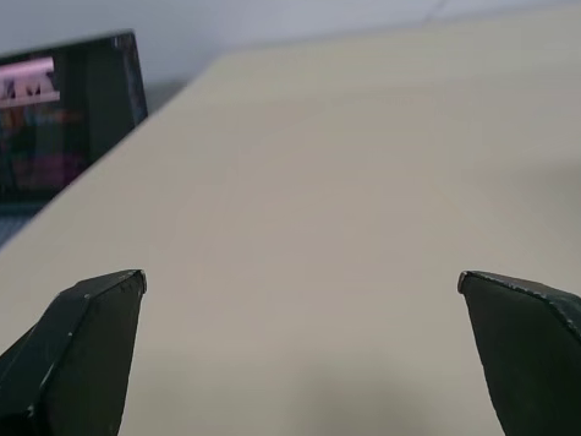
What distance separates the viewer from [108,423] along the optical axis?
0.255ft

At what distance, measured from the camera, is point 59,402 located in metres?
0.061

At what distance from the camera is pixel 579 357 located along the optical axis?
2.72 inches

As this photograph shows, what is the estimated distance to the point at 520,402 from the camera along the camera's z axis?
0.083 metres

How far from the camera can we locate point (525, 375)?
0.267 feet

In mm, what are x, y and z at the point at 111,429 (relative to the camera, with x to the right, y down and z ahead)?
(-31, 36, 79)

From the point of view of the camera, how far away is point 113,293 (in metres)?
0.082

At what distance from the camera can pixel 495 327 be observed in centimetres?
9.1

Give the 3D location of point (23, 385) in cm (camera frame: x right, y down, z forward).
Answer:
(-3.4, 2.2, 5.9)

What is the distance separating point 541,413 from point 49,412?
0.243ft

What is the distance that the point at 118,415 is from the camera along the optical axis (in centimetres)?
8.3

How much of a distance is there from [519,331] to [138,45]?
83.4cm

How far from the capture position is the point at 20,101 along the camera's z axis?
0.787 meters

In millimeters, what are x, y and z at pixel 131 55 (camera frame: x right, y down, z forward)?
(-245, -249, 742)

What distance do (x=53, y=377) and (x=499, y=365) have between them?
0.249 ft

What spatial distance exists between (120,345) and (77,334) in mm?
20
